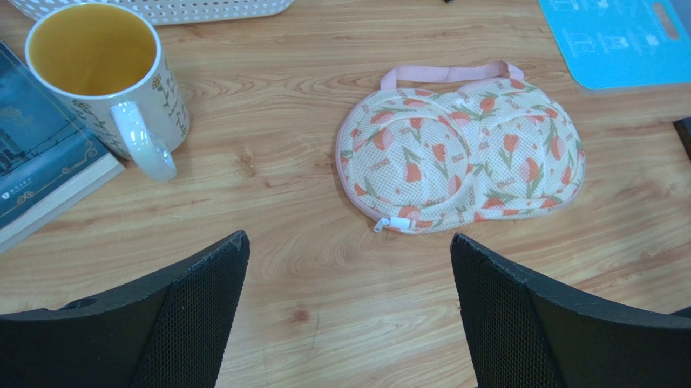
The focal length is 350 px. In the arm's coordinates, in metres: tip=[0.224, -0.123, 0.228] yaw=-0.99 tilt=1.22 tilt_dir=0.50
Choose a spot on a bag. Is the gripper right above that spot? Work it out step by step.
Bag: pixel (464, 157)
Going straight down, the gripper lands at: (304, 287)
Error right in the picture ≈ 0.175 m
Error up in the picture ≈ 0.147 m
Picture right, in the arm's axes = (cos(yaw), sin(yaw)) = (cos(-0.99), sin(-0.99)) = (0.549, -0.836)
Picture up, in the arm's axes = (-sin(yaw), cos(yaw)) = (0.836, 0.549)
Move = error right * picture right + error up * picture up = 0.175 * (0.549, -0.836) + 0.147 * (0.836, 0.549) = (0.219, -0.066) m
New position = tip + move = (0.224, -0.123) + (0.219, -0.066) = (0.443, -0.189) m
Length of the move = sqrt(0.219^2 + (-0.066)^2) = 0.229 m
Lined up (within 0.02 m)? 0.229 >= 0.02, so no
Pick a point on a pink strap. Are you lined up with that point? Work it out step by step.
Pink strap: pixel (404, 73)
Going straight down, the gripper lands at: (304, 287)
Error right in the picture ≈ 0.116 m
Error up in the picture ≈ 0.274 m
Picture right, in the arm's axes = (cos(yaw), sin(yaw)) = (cos(-0.99), sin(-0.99)) = (0.549, -0.836)
Picture up, in the arm's axes = (-sin(yaw), cos(yaw)) = (0.836, 0.549)
Move = error right * picture right + error up * picture up = 0.116 * (0.549, -0.836) + 0.274 * (0.836, 0.549) = (0.293, 0.053) m
New position = tip + move = (0.224, -0.123) + (0.293, 0.053) = (0.517, -0.070) m
Length of the move = sqrt(0.293^2 + 0.053^2) = 0.298 m
Lined up (within 0.02 m)? 0.298 >= 0.02, so no
